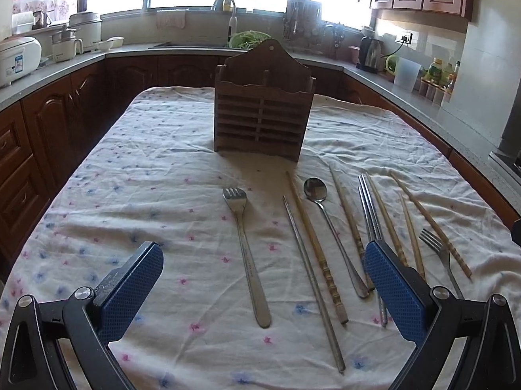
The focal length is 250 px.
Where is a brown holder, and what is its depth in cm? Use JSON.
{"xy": [264, 91], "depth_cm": 34.1}
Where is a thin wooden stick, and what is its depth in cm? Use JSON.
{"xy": [341, 310], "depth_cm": 18.8}
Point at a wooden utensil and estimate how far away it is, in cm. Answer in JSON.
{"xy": [341, 191], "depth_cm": 34.4}
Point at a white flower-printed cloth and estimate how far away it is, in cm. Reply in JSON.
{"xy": [195, 351], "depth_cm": 14.5}
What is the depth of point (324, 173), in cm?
38.3
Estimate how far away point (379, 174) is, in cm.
40.4
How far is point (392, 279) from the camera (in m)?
0.08
